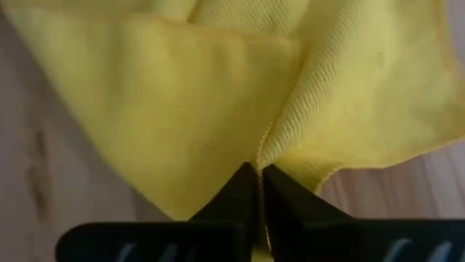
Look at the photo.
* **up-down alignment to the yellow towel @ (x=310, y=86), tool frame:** 0.037 metres up
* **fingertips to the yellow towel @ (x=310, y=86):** 0.046 metres
